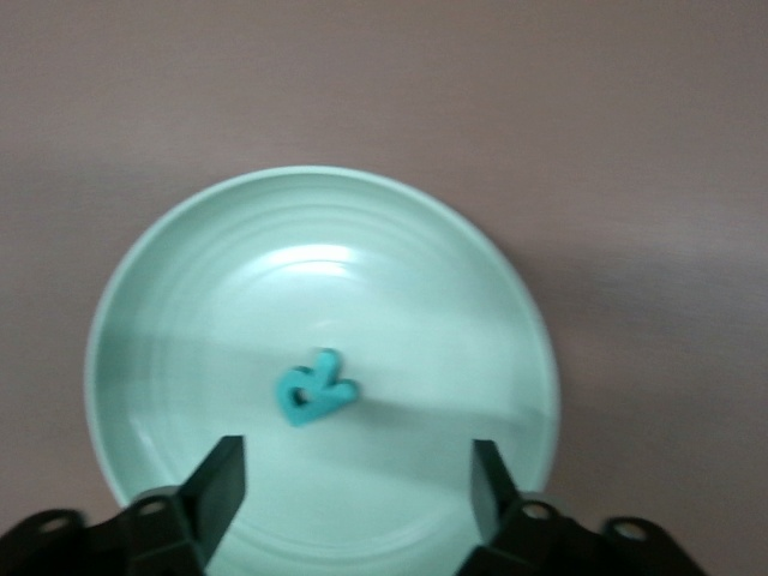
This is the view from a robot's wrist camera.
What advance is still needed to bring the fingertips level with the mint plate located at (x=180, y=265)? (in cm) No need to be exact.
Close to 5 centimeters.
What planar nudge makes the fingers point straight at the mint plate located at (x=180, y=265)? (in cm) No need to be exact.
The offset is 8 centimeters left and 7 centimeters up.
